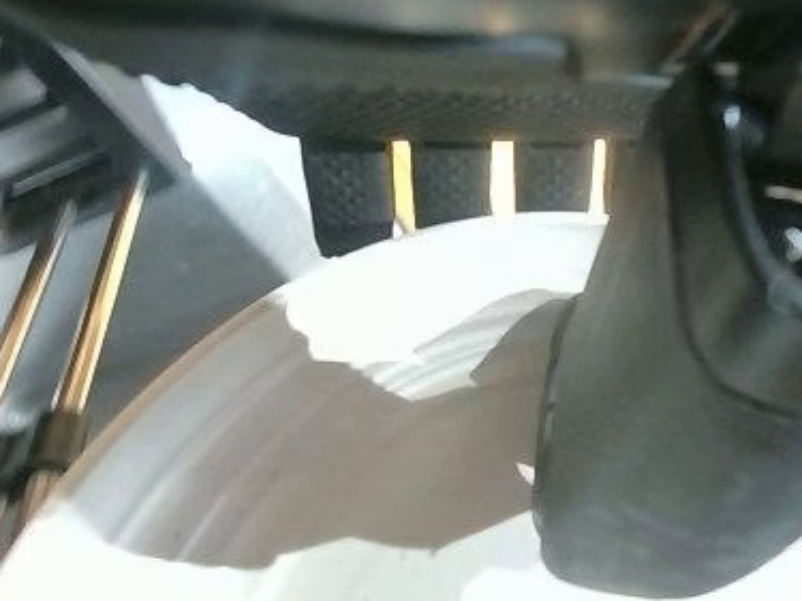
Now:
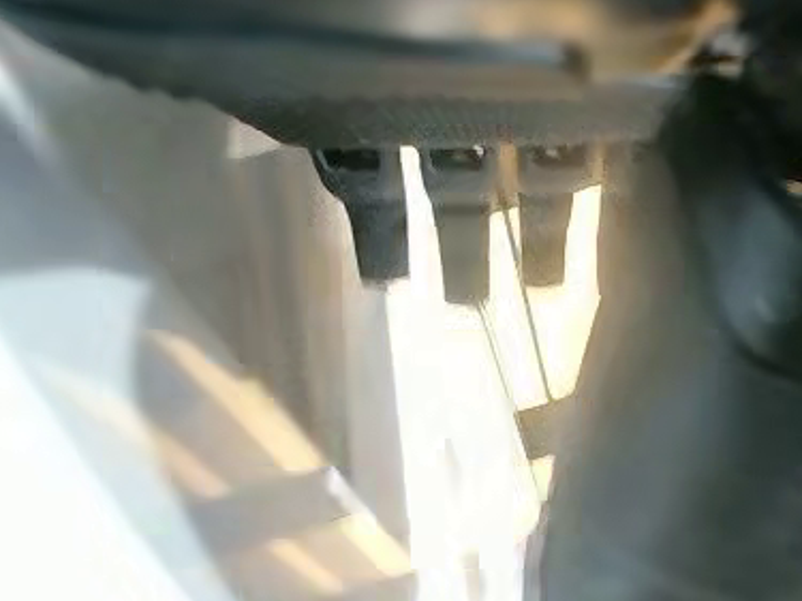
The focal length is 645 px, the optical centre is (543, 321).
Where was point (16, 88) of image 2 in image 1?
out of view
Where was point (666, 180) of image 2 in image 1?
on the gripper
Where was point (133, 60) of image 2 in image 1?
on the gripper
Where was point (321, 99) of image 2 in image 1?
on the gripper
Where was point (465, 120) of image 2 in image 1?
on the gripper
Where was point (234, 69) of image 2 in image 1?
on the gripper
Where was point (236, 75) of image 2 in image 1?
on the gripper
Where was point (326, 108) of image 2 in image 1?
on the gripper
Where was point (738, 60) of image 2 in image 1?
on the gripper
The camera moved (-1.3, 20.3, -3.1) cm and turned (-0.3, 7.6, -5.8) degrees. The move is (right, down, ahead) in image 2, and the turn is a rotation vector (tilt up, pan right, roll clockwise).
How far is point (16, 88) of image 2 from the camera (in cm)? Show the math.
In image 1: out of view, so can't triangulate
Depth: about 9.4 cm
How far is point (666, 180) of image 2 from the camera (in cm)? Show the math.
In image 1: it moves with the camera, so can't triangulate
Depth: about 6.0 cm
